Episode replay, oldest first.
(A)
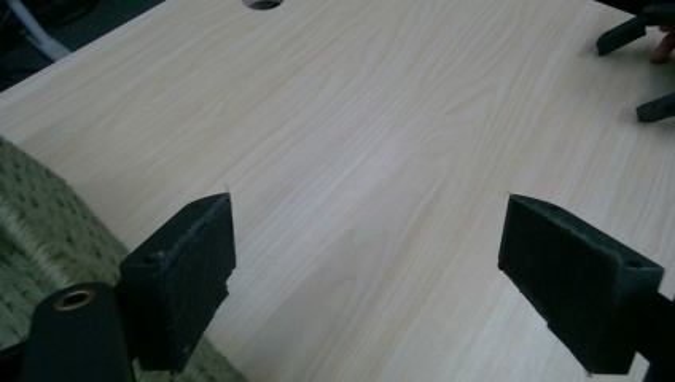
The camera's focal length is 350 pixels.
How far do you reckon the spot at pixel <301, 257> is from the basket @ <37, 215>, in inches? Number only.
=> 5.8
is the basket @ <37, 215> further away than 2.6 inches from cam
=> Yes.
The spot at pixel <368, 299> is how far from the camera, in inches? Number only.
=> 9.1
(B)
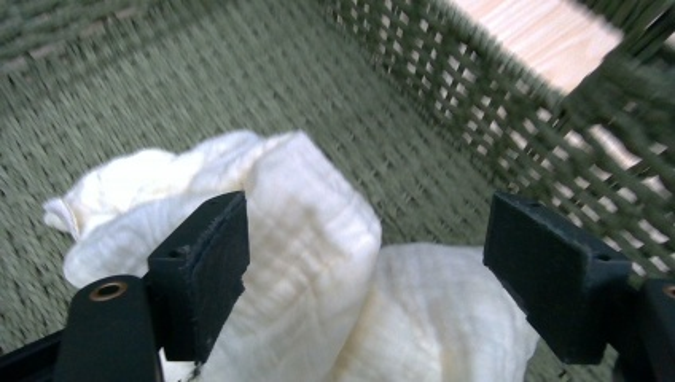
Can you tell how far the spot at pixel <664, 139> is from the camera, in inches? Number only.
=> 3.9
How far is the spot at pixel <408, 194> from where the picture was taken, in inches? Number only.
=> 7.1
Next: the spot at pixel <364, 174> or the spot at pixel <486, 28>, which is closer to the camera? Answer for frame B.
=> spot at pixel <364, 174>
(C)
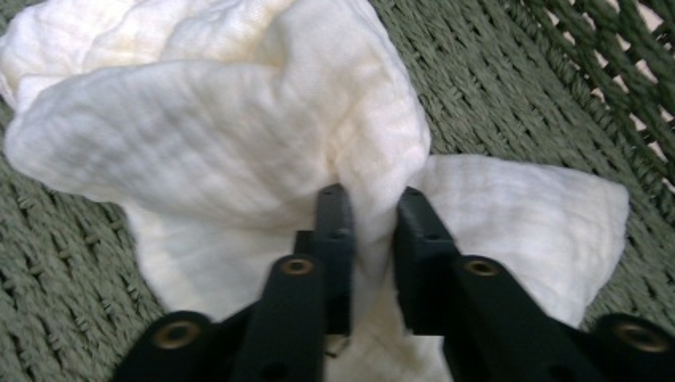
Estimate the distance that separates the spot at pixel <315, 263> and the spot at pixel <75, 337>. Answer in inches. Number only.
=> 4.2
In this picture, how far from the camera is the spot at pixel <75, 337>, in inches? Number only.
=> 4.8
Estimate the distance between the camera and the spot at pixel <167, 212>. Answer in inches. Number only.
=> 4.2
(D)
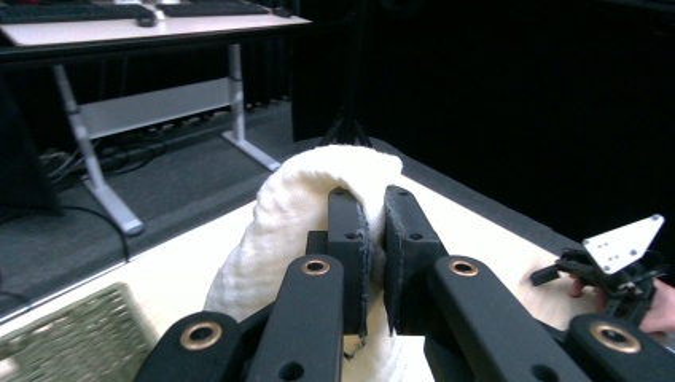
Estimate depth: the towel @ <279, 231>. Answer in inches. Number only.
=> 4.6
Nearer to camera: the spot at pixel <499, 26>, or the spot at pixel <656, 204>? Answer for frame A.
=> spot at pixel <656, 204>
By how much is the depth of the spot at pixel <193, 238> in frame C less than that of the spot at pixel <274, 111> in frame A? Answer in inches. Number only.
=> 8.1
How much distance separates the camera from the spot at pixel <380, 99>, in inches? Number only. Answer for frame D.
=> 69.3
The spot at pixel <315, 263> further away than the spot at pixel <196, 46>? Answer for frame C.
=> No.
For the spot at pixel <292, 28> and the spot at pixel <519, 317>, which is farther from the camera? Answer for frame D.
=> spot at pixel <292, 28>
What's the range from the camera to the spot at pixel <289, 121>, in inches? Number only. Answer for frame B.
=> 7.8
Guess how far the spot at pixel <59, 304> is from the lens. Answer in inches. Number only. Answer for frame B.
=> 6.4
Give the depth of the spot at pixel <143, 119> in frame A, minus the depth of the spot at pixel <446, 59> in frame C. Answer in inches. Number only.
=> 6.6
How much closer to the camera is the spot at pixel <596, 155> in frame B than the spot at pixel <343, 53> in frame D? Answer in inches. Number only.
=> 58.0
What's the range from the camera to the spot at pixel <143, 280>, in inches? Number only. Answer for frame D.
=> 17.5
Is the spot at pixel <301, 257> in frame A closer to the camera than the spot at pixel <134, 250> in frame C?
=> No.
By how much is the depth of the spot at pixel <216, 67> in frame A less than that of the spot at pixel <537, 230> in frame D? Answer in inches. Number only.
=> 46.2
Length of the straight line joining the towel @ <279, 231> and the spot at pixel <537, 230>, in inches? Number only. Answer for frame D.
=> 66.0
